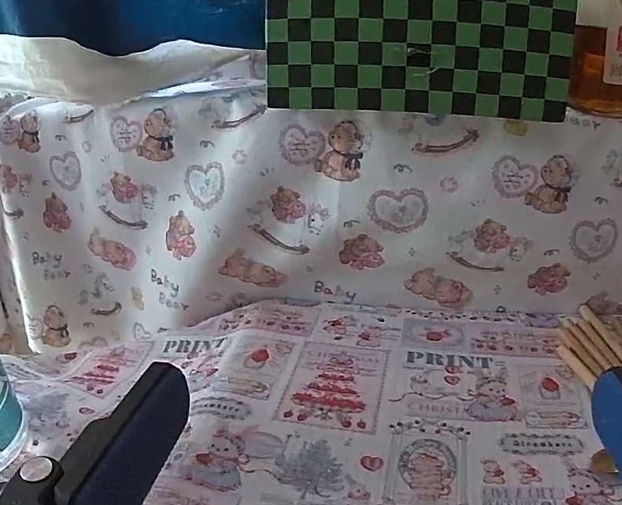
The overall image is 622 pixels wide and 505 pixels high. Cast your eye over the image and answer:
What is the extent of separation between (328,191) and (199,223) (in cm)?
9.3

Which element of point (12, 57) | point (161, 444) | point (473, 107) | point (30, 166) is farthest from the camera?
point (30, 166)

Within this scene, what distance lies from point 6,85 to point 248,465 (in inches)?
12.64

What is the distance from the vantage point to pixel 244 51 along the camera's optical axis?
341mm

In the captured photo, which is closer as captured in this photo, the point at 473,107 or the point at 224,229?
the point at 473,107

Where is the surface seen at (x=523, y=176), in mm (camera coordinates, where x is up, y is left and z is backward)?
(46, -128, -266)

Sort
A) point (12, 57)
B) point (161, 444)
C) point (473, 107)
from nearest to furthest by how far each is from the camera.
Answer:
point (161, 444) < point (473, 107) < point (12, 57)

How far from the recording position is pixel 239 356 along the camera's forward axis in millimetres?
290

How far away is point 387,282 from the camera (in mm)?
326

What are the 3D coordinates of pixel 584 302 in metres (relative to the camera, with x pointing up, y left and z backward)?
(-0.038, -0.191, -0.298)

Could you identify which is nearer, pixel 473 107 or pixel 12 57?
pixel 473 107

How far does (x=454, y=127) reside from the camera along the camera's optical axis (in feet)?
0.88

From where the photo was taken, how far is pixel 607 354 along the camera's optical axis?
0.835 ft

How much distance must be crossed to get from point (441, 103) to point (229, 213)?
152 millimetres

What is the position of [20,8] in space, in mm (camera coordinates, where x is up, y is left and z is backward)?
(169, 219, -268)

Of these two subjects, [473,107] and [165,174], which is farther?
[165,174]

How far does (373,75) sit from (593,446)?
0.23m

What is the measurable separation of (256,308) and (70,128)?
0.20 meters

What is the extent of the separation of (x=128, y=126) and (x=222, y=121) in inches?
2.85

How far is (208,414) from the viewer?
0.798 ft

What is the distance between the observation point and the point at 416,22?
227 mm

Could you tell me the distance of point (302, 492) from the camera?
0.644 feet

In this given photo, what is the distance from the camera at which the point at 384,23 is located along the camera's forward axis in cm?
23.1
